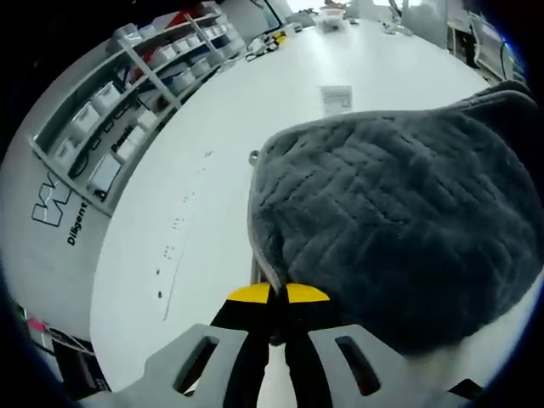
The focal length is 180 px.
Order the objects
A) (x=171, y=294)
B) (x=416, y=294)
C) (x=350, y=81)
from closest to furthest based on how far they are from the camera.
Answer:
(x=416, y=294)
(x=171, y=294)
(x=350, y=81)

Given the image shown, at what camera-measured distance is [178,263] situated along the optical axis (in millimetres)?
189

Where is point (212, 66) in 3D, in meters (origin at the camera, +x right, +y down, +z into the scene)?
(-1.100, -2.415, 2.381)

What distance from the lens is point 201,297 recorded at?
0.153 m

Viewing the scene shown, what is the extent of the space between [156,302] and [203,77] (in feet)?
9.924

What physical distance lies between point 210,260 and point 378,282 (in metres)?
0.154

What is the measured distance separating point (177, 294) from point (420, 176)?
26.0cm

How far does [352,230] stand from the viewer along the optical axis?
4.16 inches

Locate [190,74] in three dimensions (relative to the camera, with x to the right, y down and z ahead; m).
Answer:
(-1.280, -1.956, 2.001)

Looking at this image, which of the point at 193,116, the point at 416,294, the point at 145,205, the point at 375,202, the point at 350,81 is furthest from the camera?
the point at 193,116

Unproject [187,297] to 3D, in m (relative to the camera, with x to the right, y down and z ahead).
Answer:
(-0.095, 0.102, 0.159)

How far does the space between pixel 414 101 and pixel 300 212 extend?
0.219m

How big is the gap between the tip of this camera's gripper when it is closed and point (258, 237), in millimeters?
28

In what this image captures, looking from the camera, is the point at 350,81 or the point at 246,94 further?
the point at 246,94

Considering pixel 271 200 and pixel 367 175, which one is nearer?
pixel 367 175

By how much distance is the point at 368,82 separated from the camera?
0.693ft

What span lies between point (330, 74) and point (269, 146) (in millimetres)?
239

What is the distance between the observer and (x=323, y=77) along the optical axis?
272 millimetres

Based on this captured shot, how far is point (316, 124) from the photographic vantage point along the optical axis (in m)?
0.159

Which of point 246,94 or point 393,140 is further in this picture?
point 246,94

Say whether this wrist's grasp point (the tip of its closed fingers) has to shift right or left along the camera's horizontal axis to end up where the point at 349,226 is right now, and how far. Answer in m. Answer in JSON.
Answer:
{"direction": "right", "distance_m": 0.050}

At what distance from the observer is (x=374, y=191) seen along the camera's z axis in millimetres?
112

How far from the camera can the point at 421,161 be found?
0.097m

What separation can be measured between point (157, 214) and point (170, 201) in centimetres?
4.0

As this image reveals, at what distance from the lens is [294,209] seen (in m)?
0.129

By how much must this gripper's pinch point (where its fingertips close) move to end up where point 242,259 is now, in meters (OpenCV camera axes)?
(-0.027, 0.000, 0.031)

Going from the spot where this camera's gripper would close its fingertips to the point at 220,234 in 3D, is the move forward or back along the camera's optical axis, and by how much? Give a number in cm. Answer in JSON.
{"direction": "forward", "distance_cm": 5.8}
